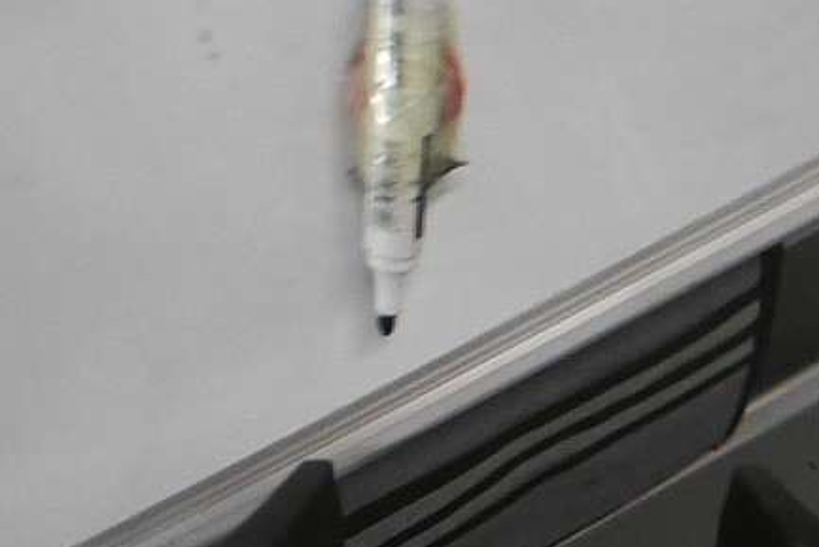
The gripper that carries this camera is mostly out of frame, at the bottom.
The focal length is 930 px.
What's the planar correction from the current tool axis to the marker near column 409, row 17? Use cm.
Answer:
It's 2.7 centimetres to the left and 4.9 centimetres up.
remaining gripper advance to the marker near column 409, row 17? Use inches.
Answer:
The marker near column 409, row 17: 5.2 inches.
